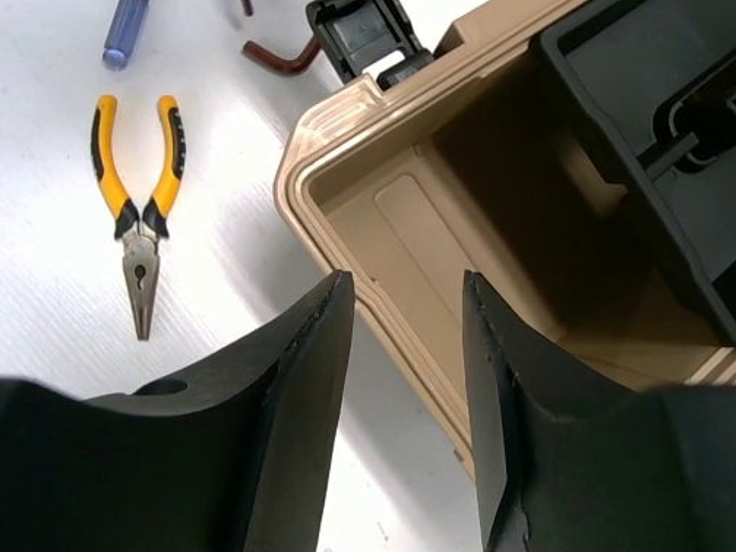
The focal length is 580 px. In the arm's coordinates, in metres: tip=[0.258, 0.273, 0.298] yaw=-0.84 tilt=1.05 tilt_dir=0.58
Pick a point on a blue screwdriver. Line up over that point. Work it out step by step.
Blue screwdriver: pixel (132, 3)
Going straight down, the gripper lands at: (323, 294)
Offset right in the picture ≈ -0.141 m
Offset up in the picture ≈ 0.198 m
Picture right, in the arm's axes = (cos(yaw), sin(yaw)) = (cos(-0.84), sin(-0.84)) = (0.667, -0.745)
Picture up, in the arm's axes = (-sin(yaw), cos(yaw)) = (0.745, 0.667)
Move = offset right * picture right + offset up * picture up = -0.141 * (0.667, -0.745) + 0.198 * (0.745, 0.667) = (0.053, 0.237) m
New position = tip + move = (0.258, 0.273) + (0.053, 0.237) = (0.311, 0.510) m
Distance to move = sqrt(0.053^2 + 0.237^2) = 0.243 m
Already lined up (within 0.02 m)? 0.243 >= 0.02, so no
